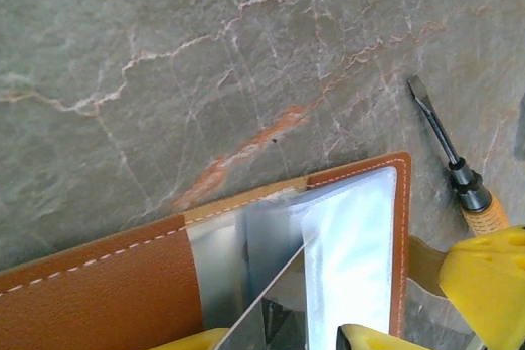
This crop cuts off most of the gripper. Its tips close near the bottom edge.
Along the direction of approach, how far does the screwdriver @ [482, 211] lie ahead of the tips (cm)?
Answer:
13.6
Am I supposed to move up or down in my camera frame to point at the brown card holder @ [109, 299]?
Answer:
up
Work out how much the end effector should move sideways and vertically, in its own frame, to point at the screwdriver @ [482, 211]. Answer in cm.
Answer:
11.6 right, then 3.4 down
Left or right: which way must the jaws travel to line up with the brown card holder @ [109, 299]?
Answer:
left
